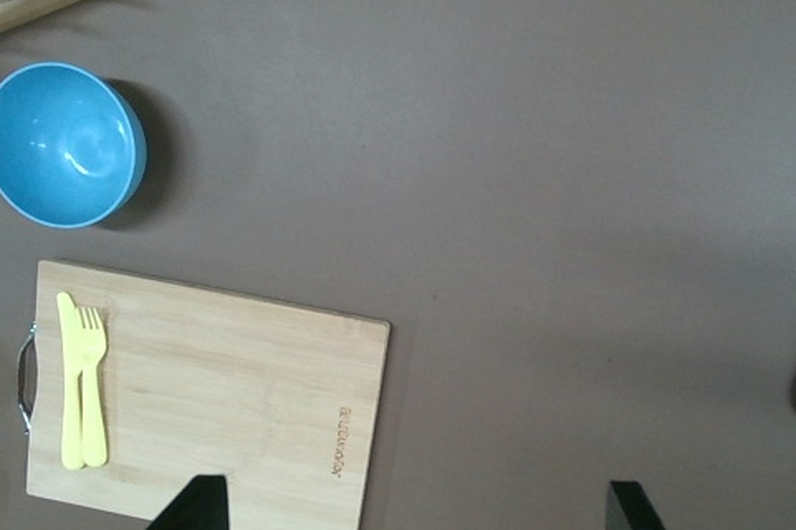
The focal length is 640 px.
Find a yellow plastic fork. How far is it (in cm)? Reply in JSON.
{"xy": [95, 342], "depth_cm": 59.1}
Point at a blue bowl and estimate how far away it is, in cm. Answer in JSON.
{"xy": [65, 154], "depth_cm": 56.8}
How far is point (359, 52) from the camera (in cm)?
55.0
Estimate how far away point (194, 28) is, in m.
0.556
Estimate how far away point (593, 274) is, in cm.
56.8
